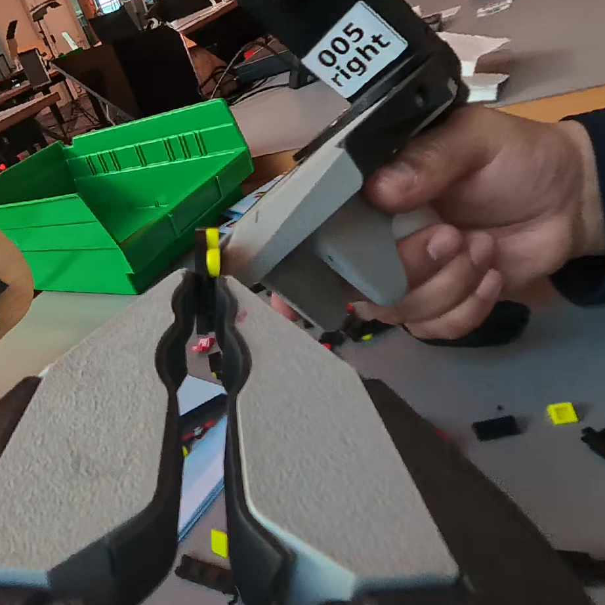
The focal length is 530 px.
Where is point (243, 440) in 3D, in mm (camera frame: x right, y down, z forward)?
(-10, 22, 81)

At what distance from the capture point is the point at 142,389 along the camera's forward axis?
0.289 feet

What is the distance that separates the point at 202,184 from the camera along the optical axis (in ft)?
1.593

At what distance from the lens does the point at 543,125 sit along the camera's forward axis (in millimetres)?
249

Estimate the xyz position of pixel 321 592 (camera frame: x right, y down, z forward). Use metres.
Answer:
(0.002, 0.036, 0.065)

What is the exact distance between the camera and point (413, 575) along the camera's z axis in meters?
0.066

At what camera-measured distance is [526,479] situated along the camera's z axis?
0.721 ft

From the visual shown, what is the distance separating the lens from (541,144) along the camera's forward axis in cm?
24.4

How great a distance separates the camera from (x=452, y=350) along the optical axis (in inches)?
11.63

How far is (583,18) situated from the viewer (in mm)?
674

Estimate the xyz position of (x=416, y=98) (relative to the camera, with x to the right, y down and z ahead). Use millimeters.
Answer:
(36, -69, 196)

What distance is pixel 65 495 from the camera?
6.7 cm
